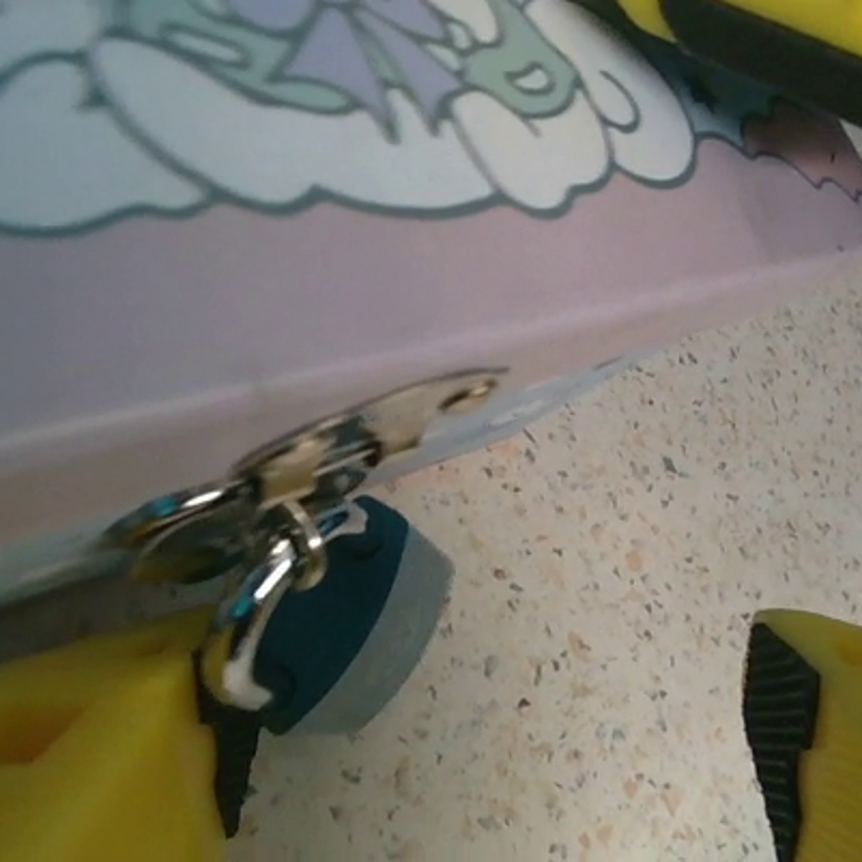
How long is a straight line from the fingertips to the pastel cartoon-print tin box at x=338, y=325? 0.059 meters
